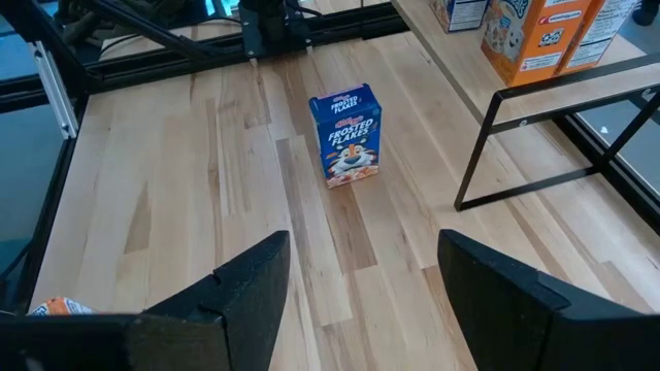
estimated depth of the spot at pixel (x=391, y=64): 0.601 m
deeper object, the spot at pixel (x=607, y=211) vs the spot at pixel (x=430, y=321): the spot at pixel (x=607, y=211)
the spot at pixel (x=575, y=75) depth value: 0.283 m
